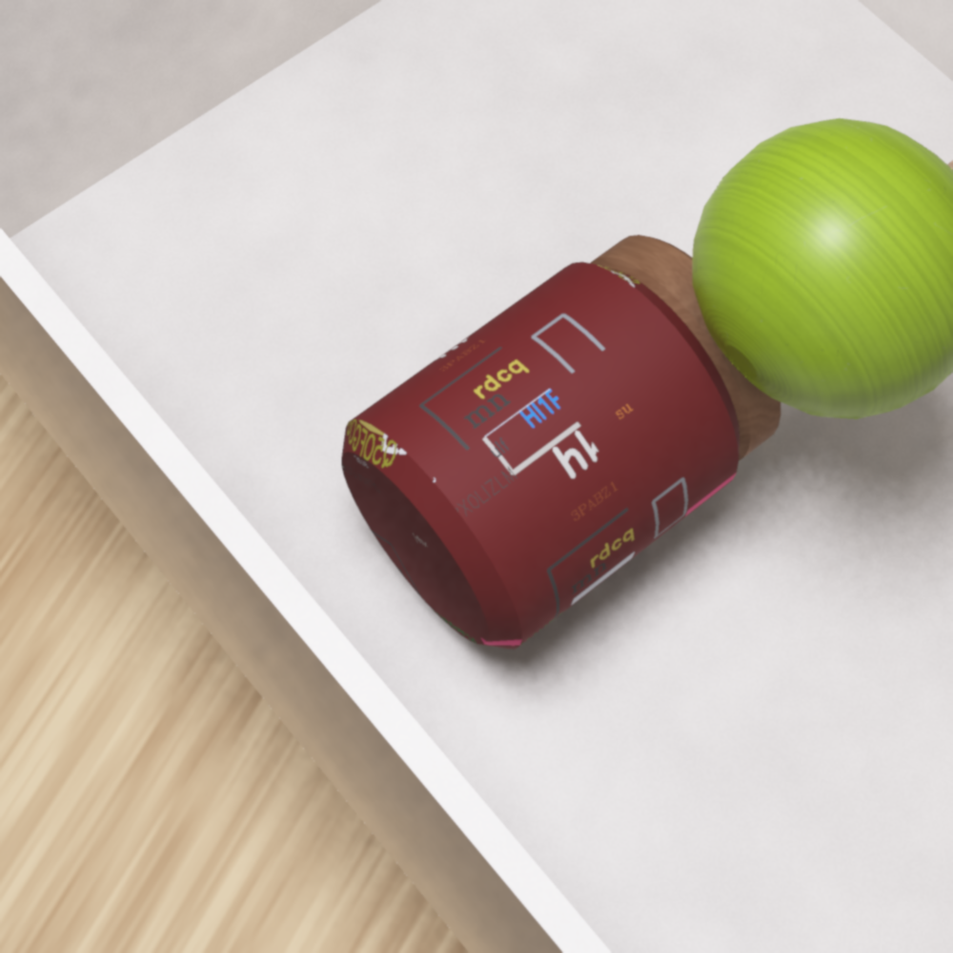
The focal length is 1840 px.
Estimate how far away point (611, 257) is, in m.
0.49
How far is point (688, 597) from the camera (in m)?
0.51
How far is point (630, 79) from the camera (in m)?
0.59
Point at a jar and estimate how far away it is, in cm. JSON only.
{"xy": [554, 442], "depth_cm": 45.3}
